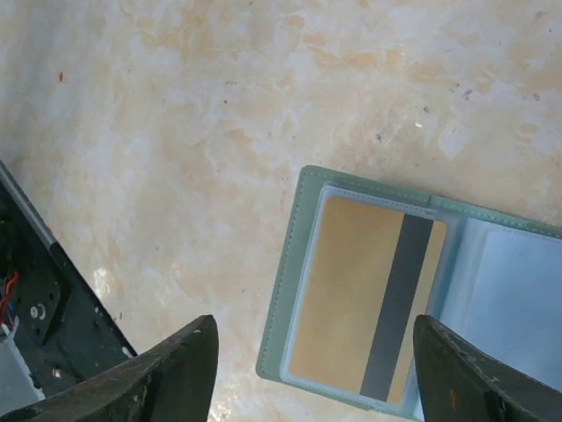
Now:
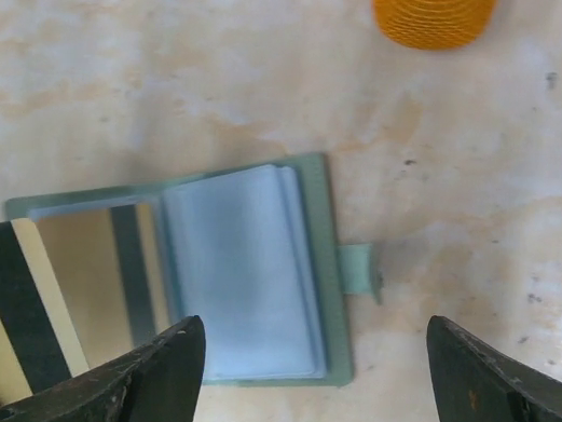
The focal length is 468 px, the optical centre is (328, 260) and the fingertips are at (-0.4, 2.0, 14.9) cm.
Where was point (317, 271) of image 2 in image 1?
out of view
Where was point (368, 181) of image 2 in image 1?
out of view
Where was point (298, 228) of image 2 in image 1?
out of view
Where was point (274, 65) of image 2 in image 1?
out of view
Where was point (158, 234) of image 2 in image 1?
[441, 259]
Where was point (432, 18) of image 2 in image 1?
out of view
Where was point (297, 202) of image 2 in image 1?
out of view
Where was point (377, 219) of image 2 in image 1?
out of view
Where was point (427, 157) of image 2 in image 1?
out of view
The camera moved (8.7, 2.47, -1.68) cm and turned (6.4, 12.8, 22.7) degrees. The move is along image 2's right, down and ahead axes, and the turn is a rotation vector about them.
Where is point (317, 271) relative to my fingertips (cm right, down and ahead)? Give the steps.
In image 1: out of view, so can't triangulate
Estimated depth ≈ 20.3 cm
Right of the camera = (x - centre x) × depth / focal length = (317 - 328) × 20.3 / 468 = -0.5 cm
Down from the camera = (y - centre y) × depth / focal length = (271 - 260) × 20.3 / 468 = 0.5 cm
Offset = (right, down, depth) - fingertips = (-0.5, 0.5, 20.3) - (-0.4, 2.0, 14.9) = (-0.1, -1.5, 5.4) cm
Between the fingers? no
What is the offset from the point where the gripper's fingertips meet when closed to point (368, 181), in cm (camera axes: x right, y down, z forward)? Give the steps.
In image 1: out of view, so can't triangulate
Estimated depth ≈ 19.9 cm
Right of the camera = (x - centre x) × depth / focal length = (368 - 328) × 19.9 / 468 = 1.7 cm
Down from the camera = (y - centre y) × depth / focal length = (181 - 260) × 19.9 / 468 = -3.4 cm
Offset = (right, down, depth) - fingertips = (1.7, -3.4, 19.9) - (-0.4, 2.0, 14.9) = (2.1, -5.4, 5.0) cm
Between the fingers? no
